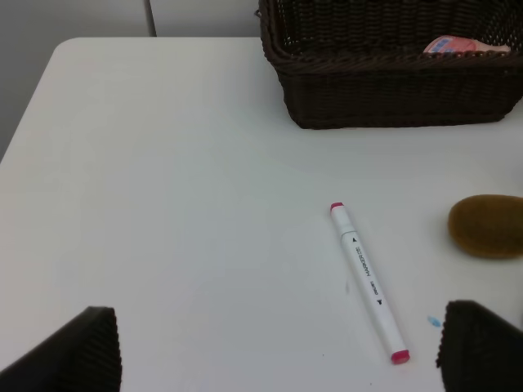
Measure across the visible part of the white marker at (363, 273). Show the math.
True size ≈ 15.4 cm
Edge pixels: (333, 203), (402, 363)
Size in the image = √((402 − 333)² + (363 − 203)²) = 174 px
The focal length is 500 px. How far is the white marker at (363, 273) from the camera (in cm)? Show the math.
Distance = focal length × true size / size in the image = 500 × 15.4 / 174 = 44.3 cm
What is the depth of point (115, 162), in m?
0.520
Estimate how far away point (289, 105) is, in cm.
53.6
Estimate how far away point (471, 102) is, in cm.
52.6
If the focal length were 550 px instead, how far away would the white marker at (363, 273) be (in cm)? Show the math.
Distance = focal length × true size / size in the image = 550 × 15.4 / 174 = 48.7 cm
